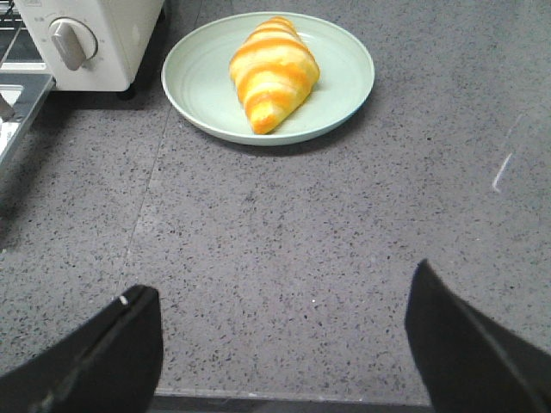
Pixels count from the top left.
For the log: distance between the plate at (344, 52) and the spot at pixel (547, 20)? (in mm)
About 261mm, straight-line.
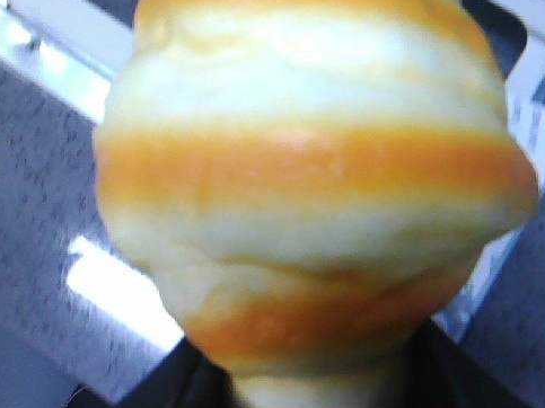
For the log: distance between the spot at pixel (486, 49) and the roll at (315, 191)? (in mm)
About 42mm, straight-line.
